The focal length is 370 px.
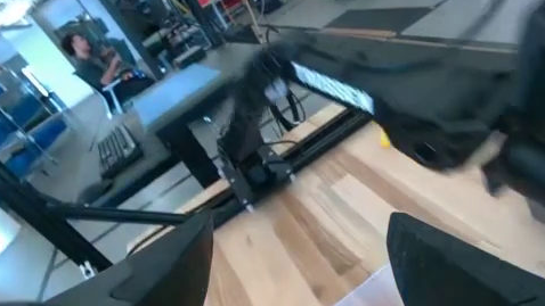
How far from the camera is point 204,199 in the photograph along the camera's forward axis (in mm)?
877

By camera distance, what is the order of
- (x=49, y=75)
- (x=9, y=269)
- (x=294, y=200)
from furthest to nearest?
(x=49, y=75)
(x=9, y=269)
(x=294, y=200)

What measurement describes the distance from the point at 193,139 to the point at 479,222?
2.777ft

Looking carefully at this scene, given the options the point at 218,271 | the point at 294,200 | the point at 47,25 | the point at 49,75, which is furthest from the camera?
the point at 49,75

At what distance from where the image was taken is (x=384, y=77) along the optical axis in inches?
12.21

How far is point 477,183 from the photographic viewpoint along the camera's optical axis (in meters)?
0.531

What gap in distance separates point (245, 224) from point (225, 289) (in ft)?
0.496

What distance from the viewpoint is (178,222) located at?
72.8 centimetres

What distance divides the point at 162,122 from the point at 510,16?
10.033ft

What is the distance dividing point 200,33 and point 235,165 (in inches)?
40.93

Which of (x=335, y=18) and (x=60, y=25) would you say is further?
(x=335, y=18)

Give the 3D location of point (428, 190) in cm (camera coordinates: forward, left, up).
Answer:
(56.5, -23.8, -5.8)

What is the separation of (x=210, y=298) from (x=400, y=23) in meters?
3.839

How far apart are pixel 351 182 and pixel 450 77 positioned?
0.407 m

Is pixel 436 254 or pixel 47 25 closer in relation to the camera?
pixel 436 254

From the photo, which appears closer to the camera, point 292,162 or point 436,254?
point 436,254

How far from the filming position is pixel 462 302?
0.071 meters

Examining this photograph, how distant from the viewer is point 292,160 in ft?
2.625

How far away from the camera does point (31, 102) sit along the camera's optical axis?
4.649m

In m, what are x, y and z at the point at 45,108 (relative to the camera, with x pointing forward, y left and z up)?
(4.723, 2.944, 0.572)

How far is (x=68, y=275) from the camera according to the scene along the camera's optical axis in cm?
277.7

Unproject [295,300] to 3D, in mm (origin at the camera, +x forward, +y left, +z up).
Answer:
(520, -33, -213)

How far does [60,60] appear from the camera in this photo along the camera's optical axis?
4.582 m
